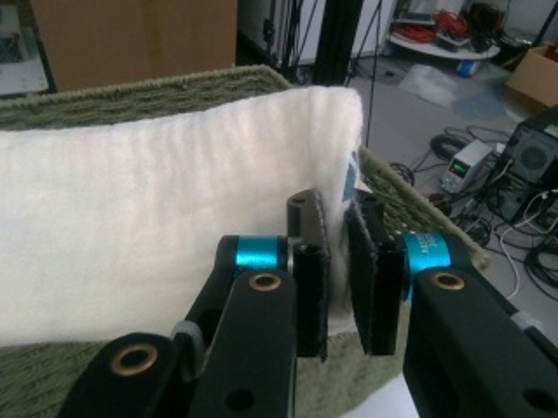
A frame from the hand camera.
Prompt: What's the depth to point x=442, y=215, in feet? Just the number.
Response: 0.7

Prompt: What's the distance to point x=518, y=100 from the camera position, in feet? Just the number.
Response: 7.2

Prompt: Depth estimate for point x=18, y=373, please. Give it in feet. Just the number.
Response: 0.8

Prompt: Give me the depth of point x=506, y=230. Give it in feet. Just the number.
Response: 4.5

Prompt: Kindly provide the distance between point x=455, y=188 and point x=18, y=373. Give it in feet. Just the number.
Response: 4.9

Prompt: What's nearer the camera in this picture, point x=462, y=33 or point x=455, y=188?
Response: point x=455, y=188

Prompt: Say the depth of point x=534, y=234. Give it in feet. Just the number.
Response: 4.5

Prompt: Tell me how far it is between point x=442, y=215 and point x=534, y=234. Give it in feet. Just the number.
Response: 4.7

